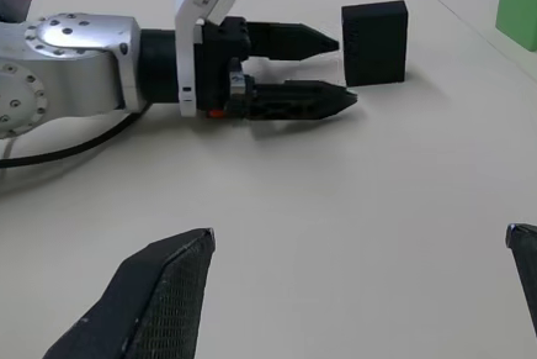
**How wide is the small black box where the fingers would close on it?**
roughly 4.3 cm

